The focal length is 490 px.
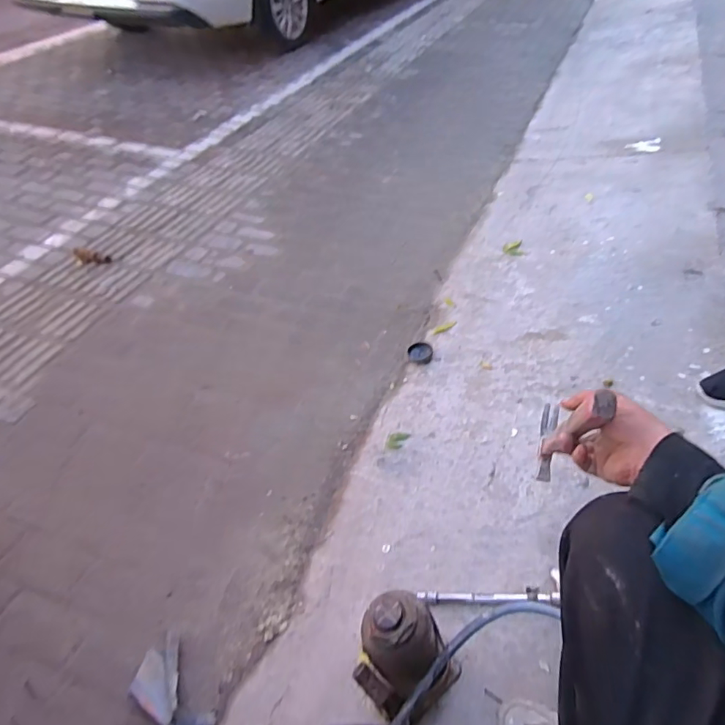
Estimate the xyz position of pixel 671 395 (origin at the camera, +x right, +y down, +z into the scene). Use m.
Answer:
(0.752, 0.080, 1.114)

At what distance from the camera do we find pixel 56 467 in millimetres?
1358

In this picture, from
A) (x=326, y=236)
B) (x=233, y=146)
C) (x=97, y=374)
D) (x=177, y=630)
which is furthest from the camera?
(x=233, y=146)

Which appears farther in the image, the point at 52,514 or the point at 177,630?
the point at 52,514

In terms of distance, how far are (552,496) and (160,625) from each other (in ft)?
2.81

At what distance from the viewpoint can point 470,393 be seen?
1314 millimetres

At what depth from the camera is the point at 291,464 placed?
128.6 centimetres

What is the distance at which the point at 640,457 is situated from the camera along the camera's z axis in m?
0.48

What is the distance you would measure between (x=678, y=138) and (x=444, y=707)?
7.450 ft

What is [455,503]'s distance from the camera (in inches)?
43.15

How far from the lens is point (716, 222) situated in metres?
1.51

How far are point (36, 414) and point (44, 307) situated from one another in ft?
1.49

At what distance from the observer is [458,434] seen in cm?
124.2

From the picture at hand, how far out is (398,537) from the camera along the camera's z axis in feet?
3.56

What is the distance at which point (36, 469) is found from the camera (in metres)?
1.36

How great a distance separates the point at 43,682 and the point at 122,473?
17.24 inches

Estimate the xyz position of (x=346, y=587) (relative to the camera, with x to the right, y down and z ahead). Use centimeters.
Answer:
(-2.6, 46.6, 104.6)

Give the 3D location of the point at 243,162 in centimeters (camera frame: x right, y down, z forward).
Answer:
(-54.2, -94.6, 240.6)

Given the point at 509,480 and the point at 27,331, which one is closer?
the point at 509,480

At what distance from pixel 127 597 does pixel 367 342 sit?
86.9 cm

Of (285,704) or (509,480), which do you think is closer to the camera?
(285,704)

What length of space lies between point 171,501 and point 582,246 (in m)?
1.48

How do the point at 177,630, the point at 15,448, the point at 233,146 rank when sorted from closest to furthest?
the point at 177,630 → the point at 15,448 → the point at 233,146
